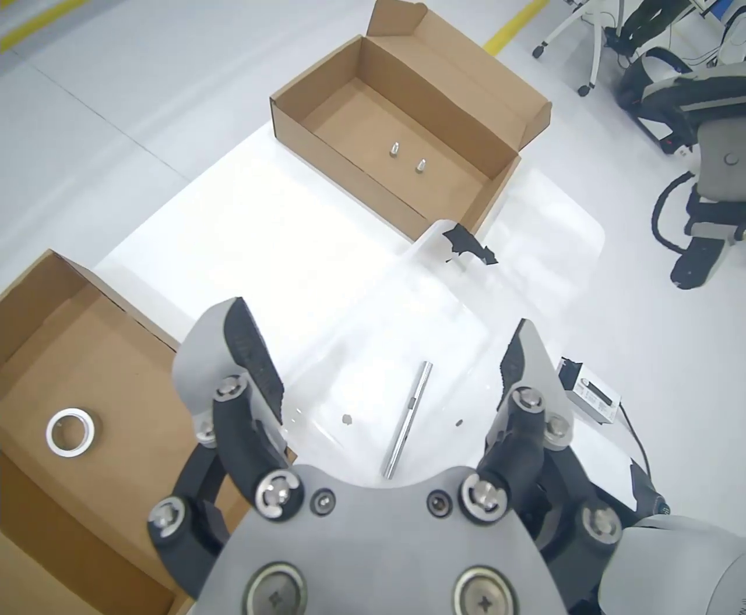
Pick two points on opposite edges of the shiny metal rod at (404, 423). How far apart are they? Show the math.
Actual size ≈ 15.8 cm
Edge pixels: (385, 477), (427, 361)
Size in the image = sqrt((427 - 385)^2 + (477 - 361)^2) = 123 px
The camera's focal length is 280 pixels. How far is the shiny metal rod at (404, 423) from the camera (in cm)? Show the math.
Depth = focal length * actual size / size in the image = 280 * 15.8 / 123 = 36.0 cm
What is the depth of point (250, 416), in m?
0.080
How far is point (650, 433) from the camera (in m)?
1.176
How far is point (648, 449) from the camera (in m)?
1.153
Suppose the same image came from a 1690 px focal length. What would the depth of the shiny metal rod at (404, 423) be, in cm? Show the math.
Depth = focal length * actual size / size in the image = 1690 * 15.8 / 123 = 217.1 cm
